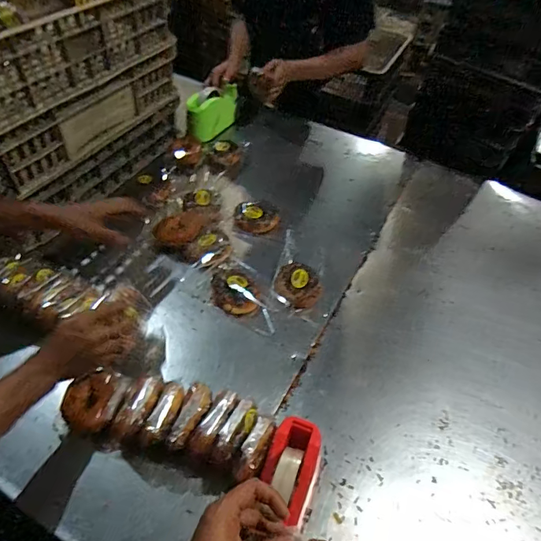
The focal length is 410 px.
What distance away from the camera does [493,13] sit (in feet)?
4.124

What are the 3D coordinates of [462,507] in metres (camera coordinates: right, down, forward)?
(0.281, 0.347, 0.594)

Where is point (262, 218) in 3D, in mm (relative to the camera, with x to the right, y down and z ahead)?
(-18, -119, 936)

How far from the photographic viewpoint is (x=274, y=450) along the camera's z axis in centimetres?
54.7

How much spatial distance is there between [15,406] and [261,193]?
70.8cm

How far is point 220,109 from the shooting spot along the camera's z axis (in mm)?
1194

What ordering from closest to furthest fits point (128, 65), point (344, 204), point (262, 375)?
point (262, 375) < point (128, 65) < point (344, 204)

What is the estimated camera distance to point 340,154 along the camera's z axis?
118.9 cm

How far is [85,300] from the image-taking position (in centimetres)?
69.0

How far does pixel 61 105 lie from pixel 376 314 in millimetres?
734

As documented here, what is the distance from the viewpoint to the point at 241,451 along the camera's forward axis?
1.811ft

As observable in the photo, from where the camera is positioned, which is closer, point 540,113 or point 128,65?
point 128,65

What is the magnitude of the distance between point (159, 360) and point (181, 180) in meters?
0.513

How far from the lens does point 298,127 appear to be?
123.7 cm

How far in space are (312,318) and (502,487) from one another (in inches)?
15.80

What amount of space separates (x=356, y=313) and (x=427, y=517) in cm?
36.0

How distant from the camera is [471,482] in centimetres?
61.9

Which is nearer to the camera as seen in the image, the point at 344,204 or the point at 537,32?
the point at 344,204

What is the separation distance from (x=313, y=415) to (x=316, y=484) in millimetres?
106

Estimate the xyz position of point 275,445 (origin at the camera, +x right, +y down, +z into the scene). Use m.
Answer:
(0.007, 0.238, 0.550)

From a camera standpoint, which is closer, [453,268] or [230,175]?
[453,268]

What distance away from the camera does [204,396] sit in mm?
598

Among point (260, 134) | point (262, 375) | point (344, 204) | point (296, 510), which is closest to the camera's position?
point (296, 510)
